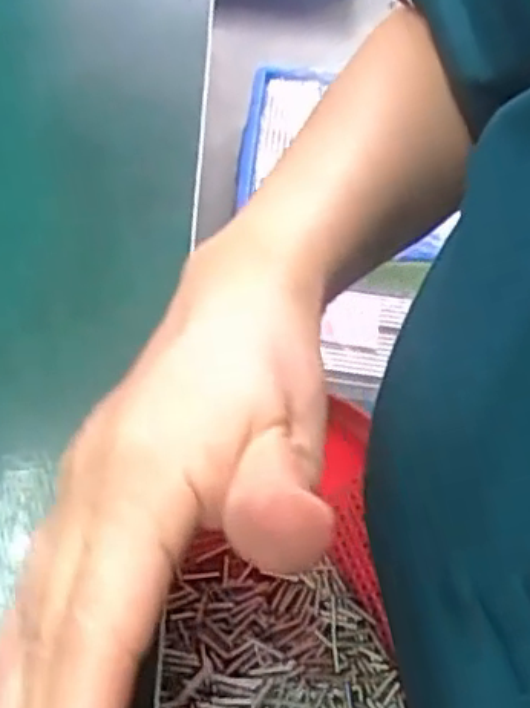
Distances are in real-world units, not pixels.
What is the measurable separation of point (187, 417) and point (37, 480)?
3.89 inches

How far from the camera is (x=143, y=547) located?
196 mm

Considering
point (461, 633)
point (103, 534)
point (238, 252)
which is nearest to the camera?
point (103, 534)

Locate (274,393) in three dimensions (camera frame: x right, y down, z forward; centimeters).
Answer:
(0.2, 0.9, 22.2)

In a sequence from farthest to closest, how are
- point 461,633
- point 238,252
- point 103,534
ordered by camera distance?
1. point 238,252
2. point 461,633
3. point 103,534

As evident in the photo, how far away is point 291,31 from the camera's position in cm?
146.8

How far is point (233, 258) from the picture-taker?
0.269 meters

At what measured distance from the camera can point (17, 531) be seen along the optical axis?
0.282 metres

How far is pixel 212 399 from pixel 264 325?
0.033 meters

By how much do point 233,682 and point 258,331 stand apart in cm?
18.1

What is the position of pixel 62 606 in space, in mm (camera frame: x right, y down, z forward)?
(-45, 55, 195)

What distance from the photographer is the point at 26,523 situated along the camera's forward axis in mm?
283

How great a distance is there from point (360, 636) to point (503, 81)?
23.6 cm

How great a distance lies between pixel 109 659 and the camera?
186 millimetres

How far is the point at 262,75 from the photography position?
1246 millimetres

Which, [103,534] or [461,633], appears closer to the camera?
[103,534]

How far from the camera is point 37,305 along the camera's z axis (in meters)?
0.632

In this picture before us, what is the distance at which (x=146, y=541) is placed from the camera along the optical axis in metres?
0.196

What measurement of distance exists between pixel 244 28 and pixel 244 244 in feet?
4.090

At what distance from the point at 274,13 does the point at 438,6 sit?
1217 mm

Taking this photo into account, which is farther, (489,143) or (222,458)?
(489,143)

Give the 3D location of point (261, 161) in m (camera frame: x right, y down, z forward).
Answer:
(-0.005, -0.261, 1.168)
